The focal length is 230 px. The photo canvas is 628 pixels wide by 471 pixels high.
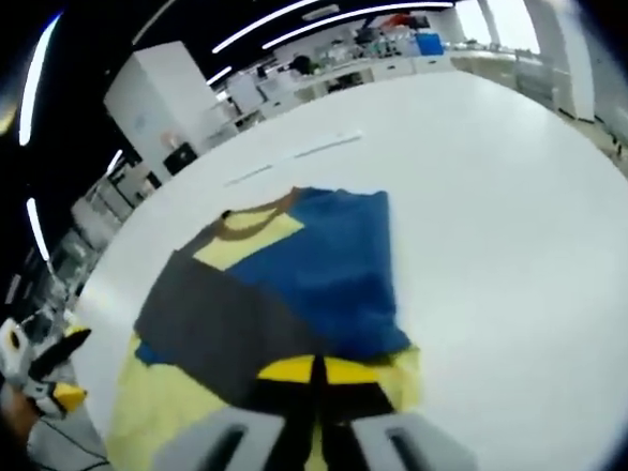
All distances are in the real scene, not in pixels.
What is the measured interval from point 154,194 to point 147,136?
6.349 ft

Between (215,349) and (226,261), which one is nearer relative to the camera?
(215,349)

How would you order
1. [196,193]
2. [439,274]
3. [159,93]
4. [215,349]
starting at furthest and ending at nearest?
1. [159,93]
2. [196,193]
3. [215,349]
4. [439,274]

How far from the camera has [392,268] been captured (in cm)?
15.2

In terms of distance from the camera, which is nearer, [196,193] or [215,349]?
[215,349]

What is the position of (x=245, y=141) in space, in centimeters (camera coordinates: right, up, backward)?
(-23.5, 33.0, -71.7)

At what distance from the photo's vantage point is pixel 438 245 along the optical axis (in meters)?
0.15

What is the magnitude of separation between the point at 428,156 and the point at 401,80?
53.9 centimetres

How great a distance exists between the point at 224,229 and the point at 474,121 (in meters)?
0.40

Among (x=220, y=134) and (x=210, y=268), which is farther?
(x=220, y=134)

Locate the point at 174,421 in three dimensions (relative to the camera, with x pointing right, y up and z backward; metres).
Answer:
(-0.127, -0.164, -0.120)

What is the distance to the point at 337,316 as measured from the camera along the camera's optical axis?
0.14m

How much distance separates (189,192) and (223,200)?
1.014ft

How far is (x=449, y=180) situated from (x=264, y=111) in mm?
2354

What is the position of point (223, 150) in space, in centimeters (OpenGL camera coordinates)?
(-36.3, 35.0, -81.7)

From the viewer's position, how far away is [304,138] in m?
0.44

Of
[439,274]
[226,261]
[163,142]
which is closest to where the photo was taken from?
[439,274]

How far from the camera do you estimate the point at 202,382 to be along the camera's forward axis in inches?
5.61

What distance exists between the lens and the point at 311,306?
15.2 cm

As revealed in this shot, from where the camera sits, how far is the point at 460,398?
0.07m

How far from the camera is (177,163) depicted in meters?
2.22

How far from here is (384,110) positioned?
0.39 m

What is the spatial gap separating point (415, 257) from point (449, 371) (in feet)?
0.27
